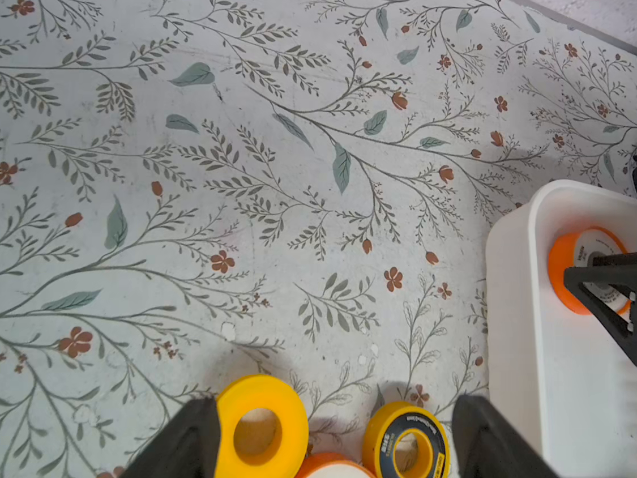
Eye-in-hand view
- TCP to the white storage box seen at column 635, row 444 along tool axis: 13.1 cm
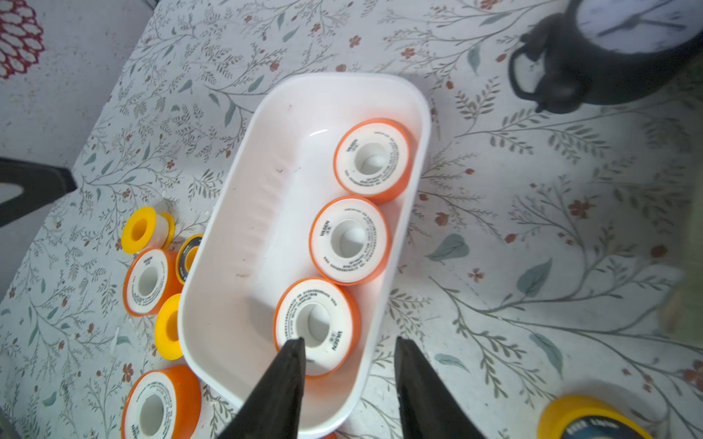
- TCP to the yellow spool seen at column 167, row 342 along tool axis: 10.3 cm
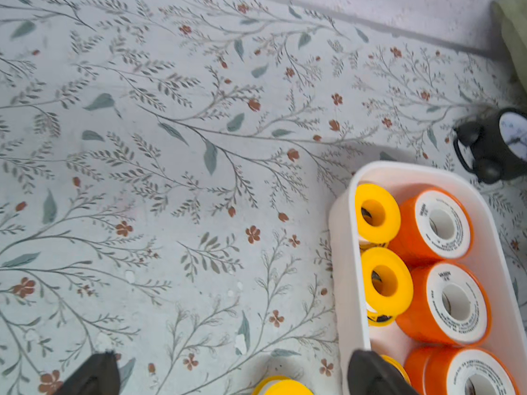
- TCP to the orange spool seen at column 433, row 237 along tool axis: 19.7 cm
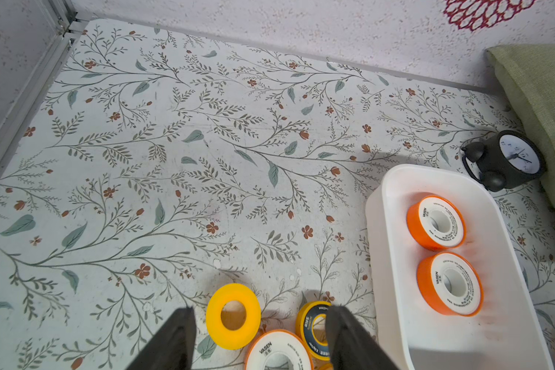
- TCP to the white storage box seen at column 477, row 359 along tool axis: 11.0 cm
